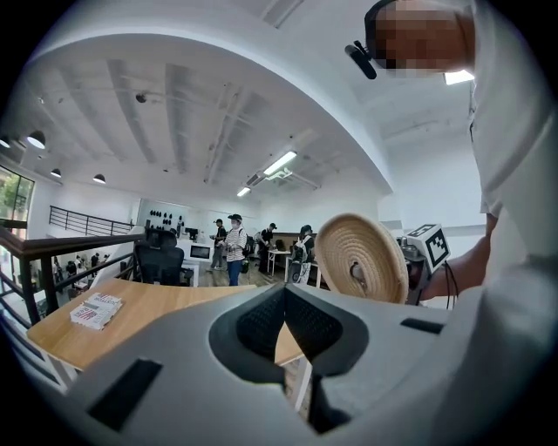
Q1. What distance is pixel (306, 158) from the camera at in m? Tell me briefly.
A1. Depth: 2.7 m.

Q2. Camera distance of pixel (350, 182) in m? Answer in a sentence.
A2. I'd estimate 3.0 m.

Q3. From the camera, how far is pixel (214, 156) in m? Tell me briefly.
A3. About 3.4 m.

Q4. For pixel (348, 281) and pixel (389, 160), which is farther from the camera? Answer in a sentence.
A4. I'd go with pixel (389, 160).

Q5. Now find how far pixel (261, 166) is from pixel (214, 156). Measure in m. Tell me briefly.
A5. Close to 1.5 m.

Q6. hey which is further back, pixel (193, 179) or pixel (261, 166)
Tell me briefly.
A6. pixel (193, 179)

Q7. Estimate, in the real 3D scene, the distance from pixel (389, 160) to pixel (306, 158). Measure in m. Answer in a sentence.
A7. The distance is about 1.7 m.

